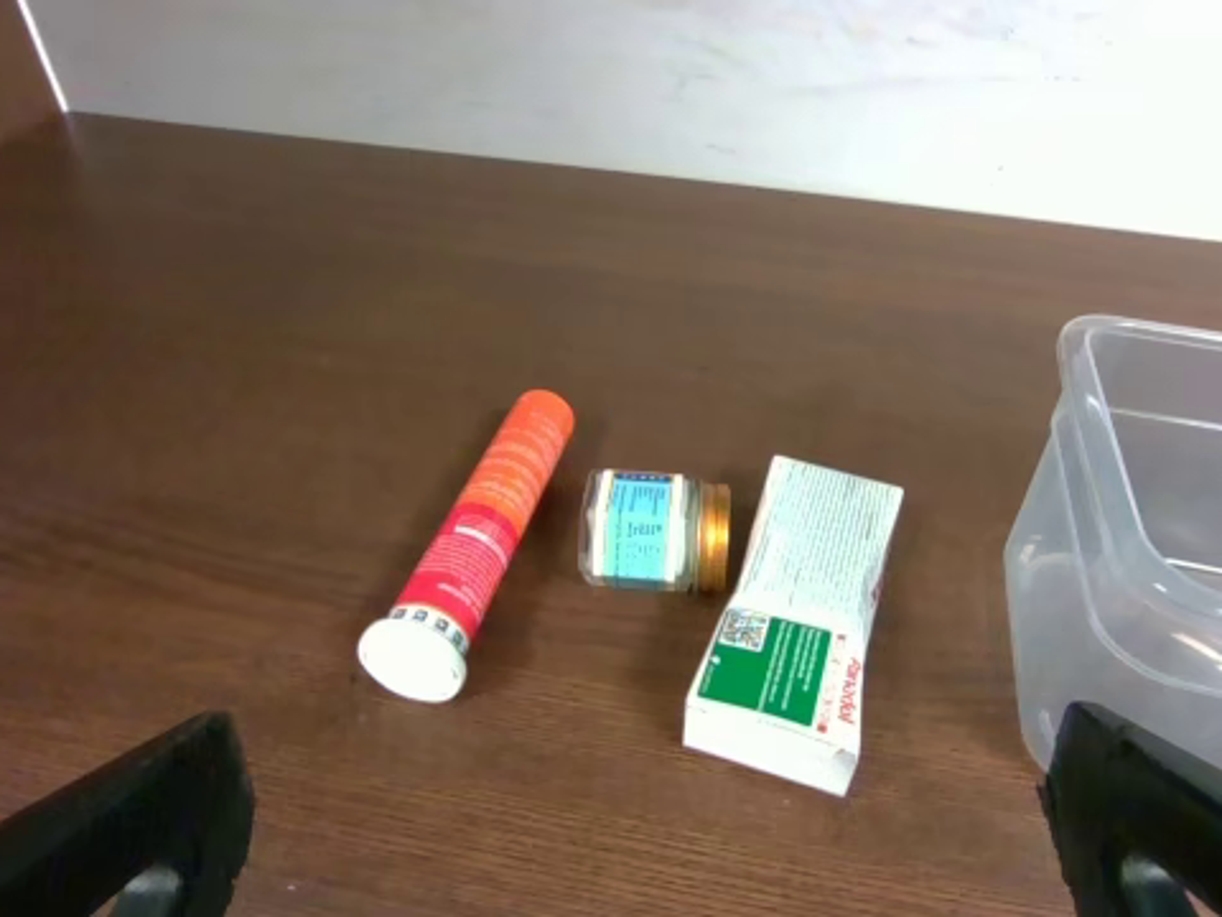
Query: Determine the physical width of the small jar at (x=655, y=531). In millimetres, please. A rough figure will do.
Result: 51
Query: Need depth of the green-and-white box at (x=800, y=625) from the camera. In millimetres, please. A rough figure will do.
Result: 259
Query: What's the depth of the small jar at (x=655, y=531) in this frame? In millimetres, please. A rough figure will do.
Result: 283
Query: What distance separates the orange tube at (x=477, y=541) from the camera? In millimetres, please. A rough figure will do.
Result: 283
